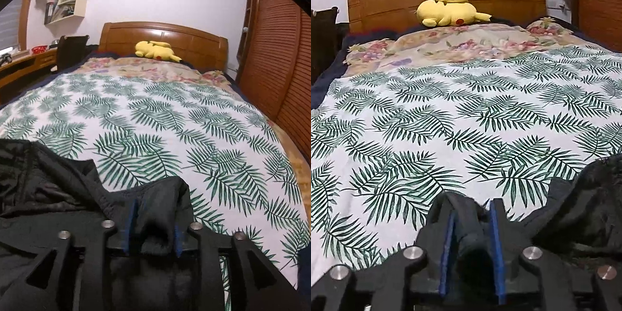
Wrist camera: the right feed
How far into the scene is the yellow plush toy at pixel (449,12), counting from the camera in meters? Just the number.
1.324
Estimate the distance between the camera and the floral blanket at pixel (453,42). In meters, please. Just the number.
1.229
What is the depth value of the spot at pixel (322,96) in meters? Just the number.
0.744
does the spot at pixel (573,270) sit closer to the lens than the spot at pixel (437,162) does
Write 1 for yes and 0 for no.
1
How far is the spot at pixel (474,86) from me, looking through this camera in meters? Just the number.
0.677
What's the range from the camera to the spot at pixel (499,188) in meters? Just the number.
0.354
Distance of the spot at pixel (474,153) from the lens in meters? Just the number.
0.427
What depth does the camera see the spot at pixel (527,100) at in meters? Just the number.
0.587
